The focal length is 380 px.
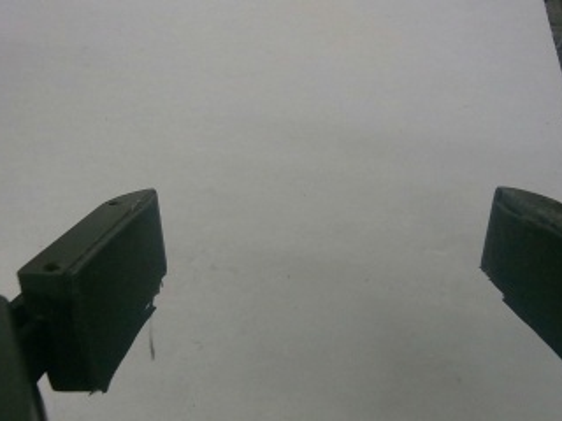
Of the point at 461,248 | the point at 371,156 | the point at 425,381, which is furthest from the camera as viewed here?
the point at 371,156

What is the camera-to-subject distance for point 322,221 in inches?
6.00

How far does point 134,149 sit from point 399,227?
12.0 cm

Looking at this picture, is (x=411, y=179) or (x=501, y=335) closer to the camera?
(x=501, y=335)

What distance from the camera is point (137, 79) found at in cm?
19.5

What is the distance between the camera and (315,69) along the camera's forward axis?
0.20 m

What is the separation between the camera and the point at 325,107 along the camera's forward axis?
0.18m

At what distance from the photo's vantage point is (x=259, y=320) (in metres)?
0.13

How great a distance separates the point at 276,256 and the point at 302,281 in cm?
1.4

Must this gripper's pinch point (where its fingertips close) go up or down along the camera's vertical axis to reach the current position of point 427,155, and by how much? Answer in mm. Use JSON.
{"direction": "up", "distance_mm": 33}

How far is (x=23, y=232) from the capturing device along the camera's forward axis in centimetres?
15.5

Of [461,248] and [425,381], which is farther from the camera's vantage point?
[461,248]

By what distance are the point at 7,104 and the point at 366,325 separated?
0.643 ft

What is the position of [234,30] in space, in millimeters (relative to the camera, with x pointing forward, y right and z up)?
(212, -26, 100)

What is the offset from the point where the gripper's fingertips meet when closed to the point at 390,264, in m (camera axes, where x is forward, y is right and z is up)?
(0.031, 0.028, -0.012)

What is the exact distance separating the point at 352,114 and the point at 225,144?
61 millimetres

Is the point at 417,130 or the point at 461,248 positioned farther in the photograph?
the point at 417,130

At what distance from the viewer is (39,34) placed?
21.5cm

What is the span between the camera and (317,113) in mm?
181

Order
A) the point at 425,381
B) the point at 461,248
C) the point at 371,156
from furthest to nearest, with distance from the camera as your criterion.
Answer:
the point at 371,156 → the point at 461,248 → the point at 425,381

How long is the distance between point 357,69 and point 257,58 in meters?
0.05

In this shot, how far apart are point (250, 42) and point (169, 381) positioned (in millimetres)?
169

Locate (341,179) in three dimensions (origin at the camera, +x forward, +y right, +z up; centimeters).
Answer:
(16.2, 2.6, 1.3)

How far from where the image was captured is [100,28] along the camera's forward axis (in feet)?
0.71

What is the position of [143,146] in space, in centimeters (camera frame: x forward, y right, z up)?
(17.4, -6.2, 2.9)

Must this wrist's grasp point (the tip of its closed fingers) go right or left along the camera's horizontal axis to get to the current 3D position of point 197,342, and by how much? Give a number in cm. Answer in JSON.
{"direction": "left", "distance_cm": 4.2}

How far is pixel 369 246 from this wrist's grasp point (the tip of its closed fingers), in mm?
41
